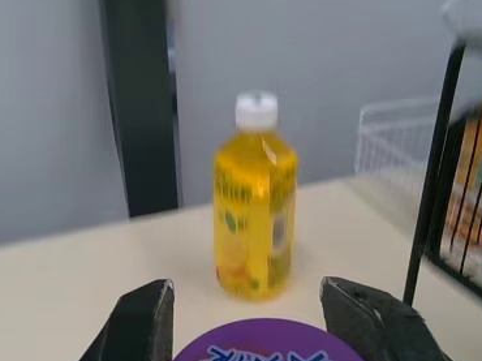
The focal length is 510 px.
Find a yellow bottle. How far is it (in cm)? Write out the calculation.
Location: (257, 163)
Endpoints: (255, 93), (255, 299)
Apparent span = 299 - 93 = 206 px
True span: about 15.7 cm
Depth = focal length * true span / apparent span = 510 * 15.7 / 206 = 38.9 cm
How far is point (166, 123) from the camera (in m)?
0.64
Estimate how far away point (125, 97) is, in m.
0.60
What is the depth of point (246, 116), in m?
0.35
